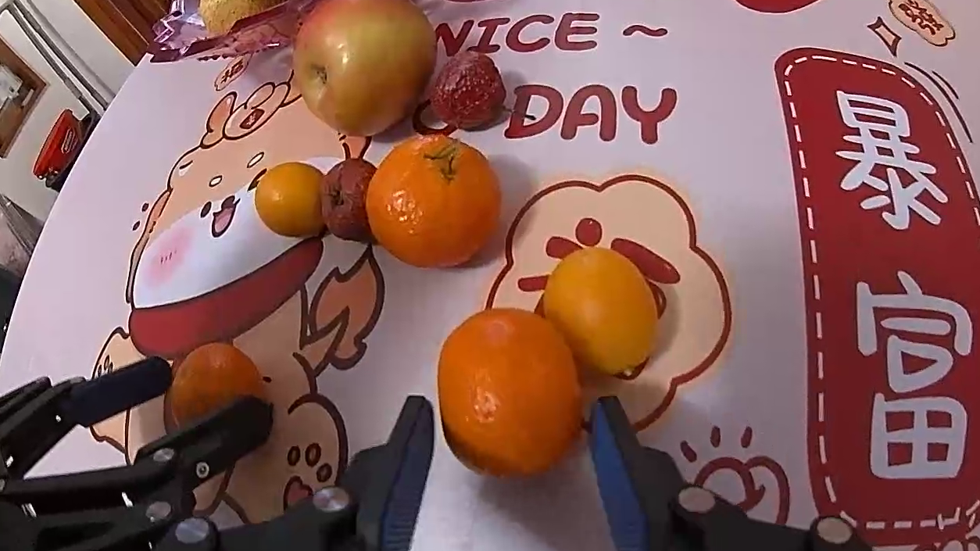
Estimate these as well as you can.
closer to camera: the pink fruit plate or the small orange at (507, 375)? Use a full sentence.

Weighing the pink fruit plate against the small orange at (507, 375) for camera distance, the nearer is the small orange.

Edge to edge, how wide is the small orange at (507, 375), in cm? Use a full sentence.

A gripper closing on the small orange at (507, 375) needs an opening of about 3.5 cm.

